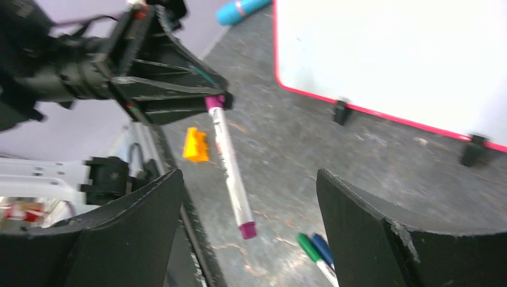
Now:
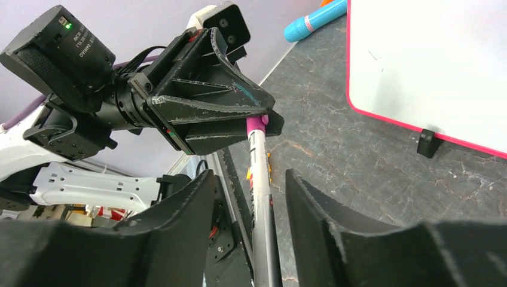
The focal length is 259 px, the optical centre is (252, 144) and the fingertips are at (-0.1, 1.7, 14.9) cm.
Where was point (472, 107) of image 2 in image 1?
[371, 79]
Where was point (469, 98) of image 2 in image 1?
[369, 73]
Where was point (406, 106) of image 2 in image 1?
[324, 82]
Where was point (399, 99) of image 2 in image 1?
[317, 76]
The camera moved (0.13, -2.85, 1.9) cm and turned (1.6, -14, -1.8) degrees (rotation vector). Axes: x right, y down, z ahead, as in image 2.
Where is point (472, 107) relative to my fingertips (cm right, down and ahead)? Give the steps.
Same point in image 1: (371, 79)
Lens distortion: small
With the camera's turn undone = (371, 79) rotated by (-1.6, 14, 1.8) degrees = (460, 82)
Disparity in y = 82 - 107 = -25 px
Pixels from centre = 82 - 144 = -62 px
Depth = (focal length × move down - pixels from centre × move ahead) / disparity = (259 × (-2.85) - (-62) × 1.9) / (-25) = (-738.15 - (-117.8)) / (-25) = -620.35 / (-25) = 24.8 cm
Right of the camera ≈ 21.4 cm
Down from the camera ≈ -3.6 cm
Offset = (right, down, depth) - fingertips = (21.4, -3.6, 24.8) - (-0.1, 1.7, 14.9) = (21.5, -5.3, 9.9) cm
Is that point where the fingertips would close? no
